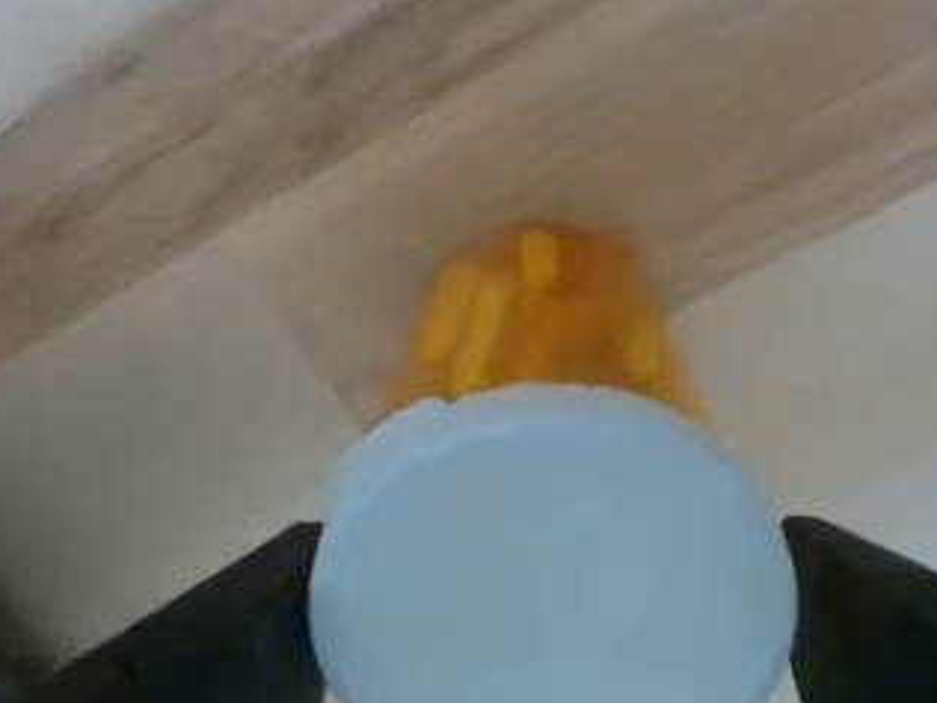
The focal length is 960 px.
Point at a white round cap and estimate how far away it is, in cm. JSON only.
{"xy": [553, 576], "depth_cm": 8.5}
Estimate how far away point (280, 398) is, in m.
0.15
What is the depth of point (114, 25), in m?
0.12
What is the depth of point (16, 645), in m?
0.17
